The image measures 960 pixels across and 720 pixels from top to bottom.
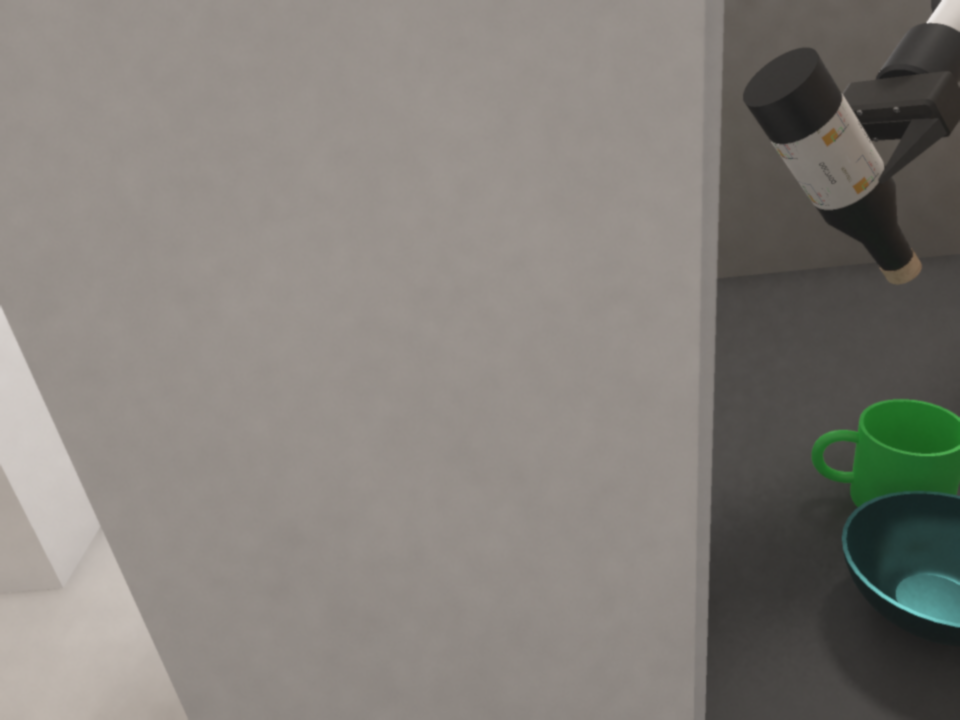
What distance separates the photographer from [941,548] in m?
0.674

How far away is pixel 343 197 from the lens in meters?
0.184

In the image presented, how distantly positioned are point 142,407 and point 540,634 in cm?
13.1

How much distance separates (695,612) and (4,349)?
1.639 metres

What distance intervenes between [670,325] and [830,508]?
64.5 centimetres

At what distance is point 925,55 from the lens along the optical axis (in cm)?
67.4

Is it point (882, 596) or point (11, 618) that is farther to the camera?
point (11, 618)

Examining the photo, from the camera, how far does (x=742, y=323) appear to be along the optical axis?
1.058 metres

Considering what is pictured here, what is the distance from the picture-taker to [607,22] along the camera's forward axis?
6.09 inches

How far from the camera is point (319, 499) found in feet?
0.769

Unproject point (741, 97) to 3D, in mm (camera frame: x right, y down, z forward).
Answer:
(331, -332, 1051)

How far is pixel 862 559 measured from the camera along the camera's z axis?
2.182ft

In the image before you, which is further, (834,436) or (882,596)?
(834,436)

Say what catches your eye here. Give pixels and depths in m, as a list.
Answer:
- bottle (831, 156): 0.636 m

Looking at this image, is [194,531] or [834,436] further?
[834,436]

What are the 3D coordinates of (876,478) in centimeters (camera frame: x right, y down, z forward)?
(34.0, 10.2, 71.3)

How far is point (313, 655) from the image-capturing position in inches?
10.70

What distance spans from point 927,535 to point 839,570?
0.076 metres
